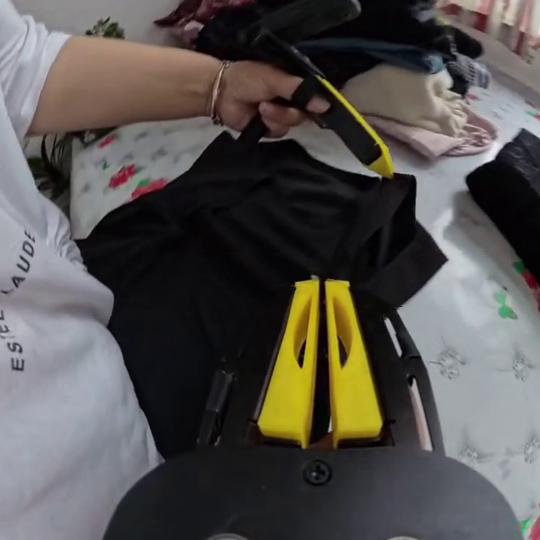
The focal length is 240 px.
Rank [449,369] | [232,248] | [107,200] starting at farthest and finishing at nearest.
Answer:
[107,200] > [232,248] > [449,369]

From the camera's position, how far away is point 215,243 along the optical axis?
353 mm

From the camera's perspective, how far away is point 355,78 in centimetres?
42.4

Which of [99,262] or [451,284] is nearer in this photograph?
[451,284]

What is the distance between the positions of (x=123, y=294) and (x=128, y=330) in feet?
0.204

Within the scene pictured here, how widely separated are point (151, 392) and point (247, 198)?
318mm

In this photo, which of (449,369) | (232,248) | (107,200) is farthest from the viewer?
(107,200)

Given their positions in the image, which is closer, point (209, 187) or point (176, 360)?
point (176, 360)

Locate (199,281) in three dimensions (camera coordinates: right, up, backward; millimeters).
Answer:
(-100, -16, -332)

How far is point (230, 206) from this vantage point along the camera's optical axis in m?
0.381

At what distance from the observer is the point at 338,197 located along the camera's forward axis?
349 mm

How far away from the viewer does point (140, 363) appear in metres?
0.286

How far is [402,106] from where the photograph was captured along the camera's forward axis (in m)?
0.390

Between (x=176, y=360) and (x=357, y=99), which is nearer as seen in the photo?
(x=176, y=360)

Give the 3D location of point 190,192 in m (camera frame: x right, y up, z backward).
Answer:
(-0.142, 0.136, -0.403)

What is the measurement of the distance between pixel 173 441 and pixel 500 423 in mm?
427

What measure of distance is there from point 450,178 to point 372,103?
0.238m

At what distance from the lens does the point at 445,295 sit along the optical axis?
0.269m

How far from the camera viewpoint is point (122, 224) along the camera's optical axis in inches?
16.18

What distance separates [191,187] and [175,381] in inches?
12.44

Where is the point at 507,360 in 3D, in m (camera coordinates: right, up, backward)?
(0.326, -0.122, -0.205)

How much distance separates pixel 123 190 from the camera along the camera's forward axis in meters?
0.512

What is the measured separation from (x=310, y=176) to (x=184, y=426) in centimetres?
41.0
